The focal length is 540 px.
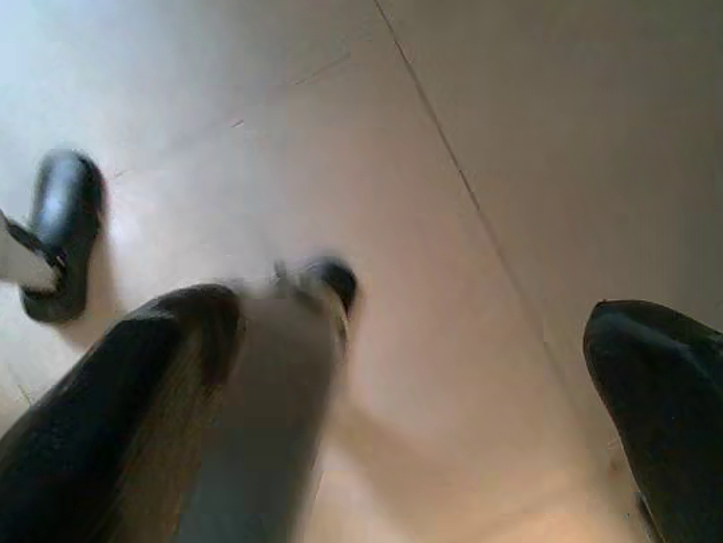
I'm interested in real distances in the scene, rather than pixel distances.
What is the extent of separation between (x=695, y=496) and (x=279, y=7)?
613 millimetres

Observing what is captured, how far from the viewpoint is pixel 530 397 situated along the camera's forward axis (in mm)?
611

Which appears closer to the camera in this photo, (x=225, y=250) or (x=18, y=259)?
(x=18, y=259)

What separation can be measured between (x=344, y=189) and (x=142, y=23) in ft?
0.92

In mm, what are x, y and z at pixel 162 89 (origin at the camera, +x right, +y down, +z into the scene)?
(-216, -198, 594)

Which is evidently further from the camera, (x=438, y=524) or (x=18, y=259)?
(x=438, y=524)

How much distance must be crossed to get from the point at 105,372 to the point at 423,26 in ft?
1.94

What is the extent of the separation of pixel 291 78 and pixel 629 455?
1.861ft

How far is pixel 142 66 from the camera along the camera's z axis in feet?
1.94

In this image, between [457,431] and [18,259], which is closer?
[18,259]

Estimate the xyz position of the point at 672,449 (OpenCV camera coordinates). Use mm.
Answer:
(43, 25, 74)

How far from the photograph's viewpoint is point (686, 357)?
71 mm

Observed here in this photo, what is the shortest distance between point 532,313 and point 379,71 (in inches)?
12.34

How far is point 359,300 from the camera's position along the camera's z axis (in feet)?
1.98

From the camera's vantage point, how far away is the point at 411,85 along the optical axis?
0.58 meters

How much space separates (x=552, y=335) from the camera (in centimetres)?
60.5

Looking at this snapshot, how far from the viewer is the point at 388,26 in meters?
0.58

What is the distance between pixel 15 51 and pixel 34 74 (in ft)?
0.10

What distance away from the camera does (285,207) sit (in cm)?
59.9

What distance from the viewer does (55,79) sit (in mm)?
596

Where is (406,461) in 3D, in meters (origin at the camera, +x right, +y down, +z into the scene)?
(0.051, 0.217, 0.618)
